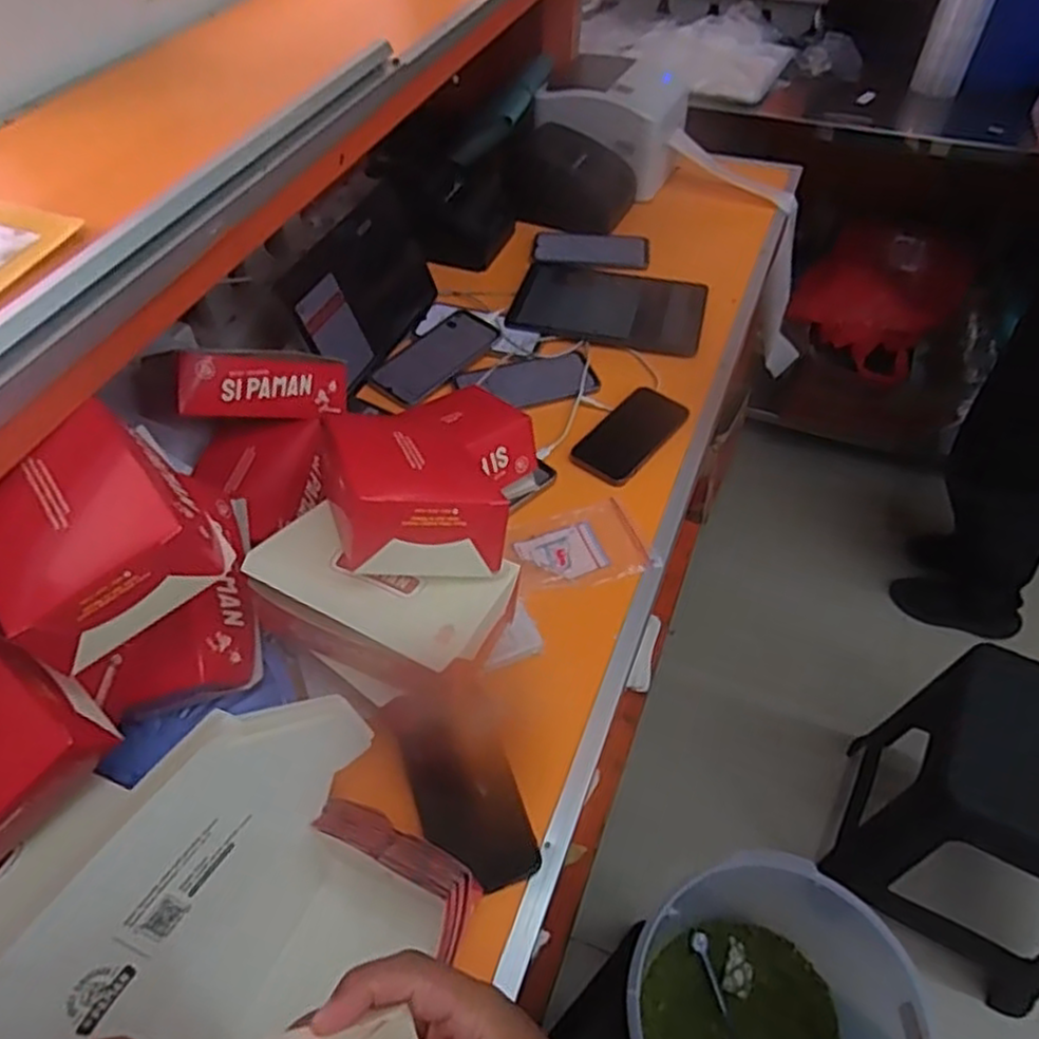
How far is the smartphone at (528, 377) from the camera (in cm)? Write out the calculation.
Edges: (456, 388), (585, 358)
Physical span across the line of sight ~ 16.2 cm
Apparent span = sqrt((585 - 456)**2 + (388 - 358)**2) = 132 px
Focal length ~ 770 px
Depth = focal length * physical span / apparent span = 770 * 16.2 / 132 = 94.5 cm
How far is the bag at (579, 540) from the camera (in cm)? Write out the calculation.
Edges: (519, 585), (646, 550)
Physical span across the line of sight ~ 13.6 cm
Apparent span = sqrt((646 - 519)**2 + (585 - 550)**2) = 132 px
Depth = focal length * physical span / apparent span = 770 * 13.6 / 132 = 79.3 cm
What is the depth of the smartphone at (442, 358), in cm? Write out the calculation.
Edges: (385, 394), (485, 321)
Physical span across the line of sight ~ 15.9 cm
Apparent span = sqrt((485 - 385)**2 + (394 - 321)**2) = 124 px
Depth = focal length * physical span / apparent span = 770 * 15.9 / 124 = 98.7 cm
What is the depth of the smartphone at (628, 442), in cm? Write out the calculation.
Edges: (591, 473), (668, 397)
Physical span across the line of sight ~ 12.4 cm
Apparent span = sqrt((668 - 591)**2 + (473 - 397)**2) = 108 px
Depth = focal length * physical span / apparent span = 770 * 12.4 / 108 = 88.4 cm
